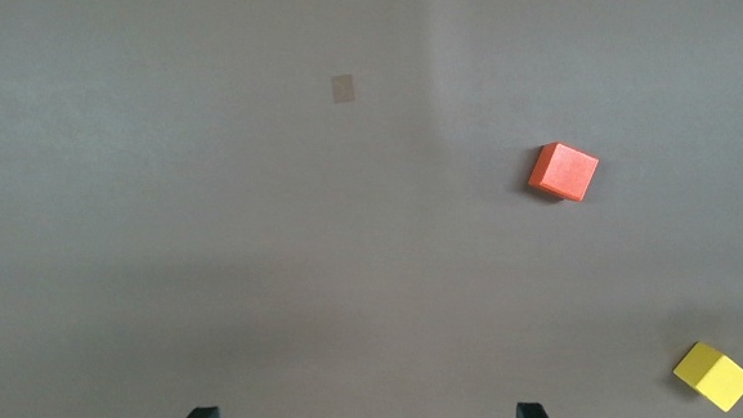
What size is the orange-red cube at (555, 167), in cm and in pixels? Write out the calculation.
True span ≈ 5.8 cm
Edges: (537, 160), (588, 181)
Span in the image = sqrt((588 - 537)^2 + (181 - 160)^2) = 55 px
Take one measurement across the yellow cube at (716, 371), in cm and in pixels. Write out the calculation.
True span ≈ 4.9 cm
Edges: (701, 392), (727, 357)
Span in the image = sqrt((727 - 701)^2 + (392 - 357)^2) = 44 px
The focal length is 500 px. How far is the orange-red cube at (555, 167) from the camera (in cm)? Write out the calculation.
Distance = focal length * true span / span in the image = 500 * 5.8 / 55 = 52.7 cm
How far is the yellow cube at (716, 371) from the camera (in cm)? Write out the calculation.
Distance = focal length * true span / span in the image = 500 * 4.9 / 44 = 55.7 cm
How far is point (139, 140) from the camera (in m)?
0.551
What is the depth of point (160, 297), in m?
0.571
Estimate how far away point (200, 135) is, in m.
0.553
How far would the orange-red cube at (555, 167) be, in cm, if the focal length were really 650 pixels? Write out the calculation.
Distance = focal length * true span / span in the image = 650 * 5.8 / 55 = 68.5 cm
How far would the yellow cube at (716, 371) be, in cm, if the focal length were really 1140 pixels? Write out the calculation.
Distance = focal length * true span / span in the image = 1140 * 4.9 / 44 = 127.0 cm
